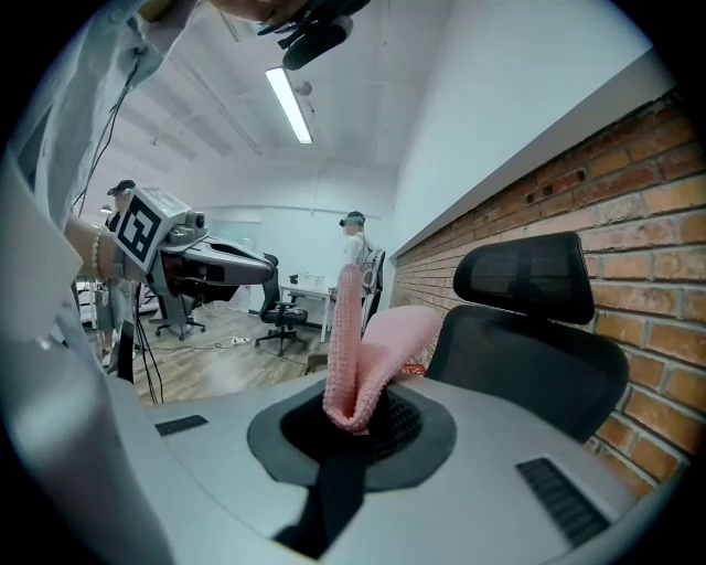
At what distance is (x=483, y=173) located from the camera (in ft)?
1.428

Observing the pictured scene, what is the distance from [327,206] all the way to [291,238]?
3.105 feet

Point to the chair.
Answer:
[530, 343]

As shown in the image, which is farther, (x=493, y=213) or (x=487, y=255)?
(x=493, y=213)

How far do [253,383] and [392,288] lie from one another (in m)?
2.469

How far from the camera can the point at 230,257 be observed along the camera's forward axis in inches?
6.23

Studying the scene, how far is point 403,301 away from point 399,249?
0.646m

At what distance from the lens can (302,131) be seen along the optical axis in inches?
74.01

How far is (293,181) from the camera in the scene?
3.021 meters

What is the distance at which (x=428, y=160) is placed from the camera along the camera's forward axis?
108.9 cm

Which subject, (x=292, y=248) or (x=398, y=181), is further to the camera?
(x=292, y=248)

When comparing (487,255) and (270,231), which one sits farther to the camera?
(270,231)

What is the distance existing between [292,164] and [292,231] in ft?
4.917

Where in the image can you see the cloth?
(355,354)

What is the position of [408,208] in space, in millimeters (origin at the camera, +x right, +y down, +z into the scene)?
(586, -819, 1670)

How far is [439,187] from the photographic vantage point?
0.855 metres

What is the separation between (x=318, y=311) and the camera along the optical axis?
2.981 m

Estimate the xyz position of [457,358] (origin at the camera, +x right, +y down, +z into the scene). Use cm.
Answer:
(32.1, 23.6, 44.6)

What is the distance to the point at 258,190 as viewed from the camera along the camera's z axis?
3055mm
